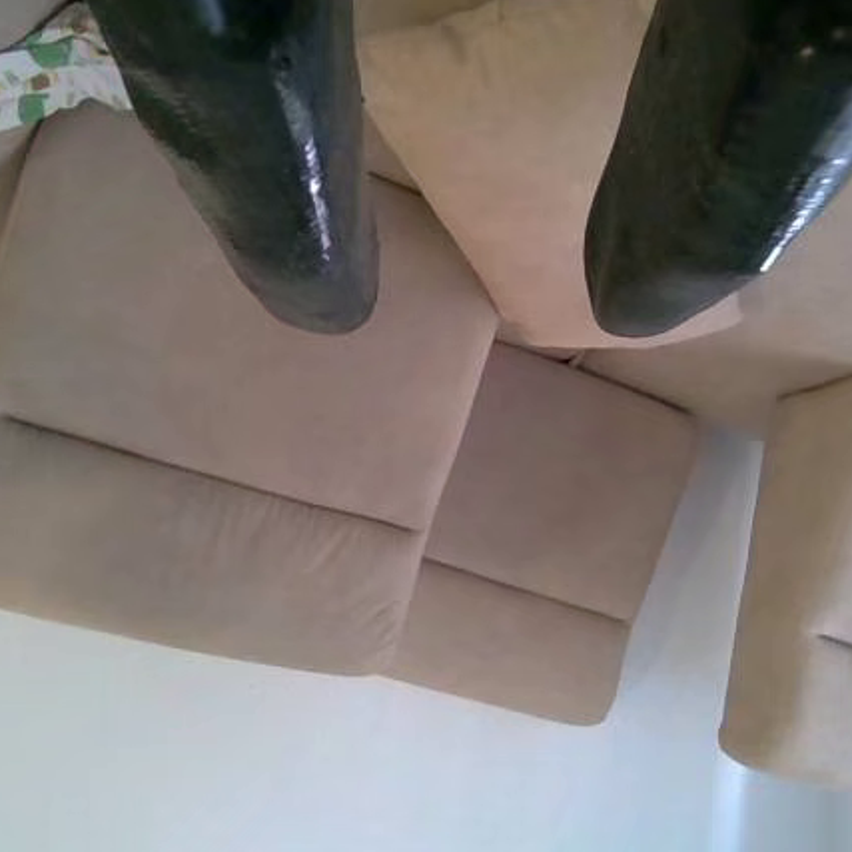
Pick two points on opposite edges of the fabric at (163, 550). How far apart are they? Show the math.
Physical span ≈ 20.5 cm
Opposite edges: (139, 637), (186, 472)
Span in pixels = √((186 − 139)² + (637 − 472)²) = 172 px
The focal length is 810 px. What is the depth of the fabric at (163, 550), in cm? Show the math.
Depth = focal length × physical span / span in pixels = 810 × 20.5 / 172 = 96.5 cm
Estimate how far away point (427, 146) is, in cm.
70.2
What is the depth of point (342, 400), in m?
0.975
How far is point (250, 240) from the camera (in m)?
0.072
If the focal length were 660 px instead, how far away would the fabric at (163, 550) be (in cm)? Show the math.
Depth = focal length × physical span / span in pixels = 660 × 20.5 / 172 = 78.7 cm
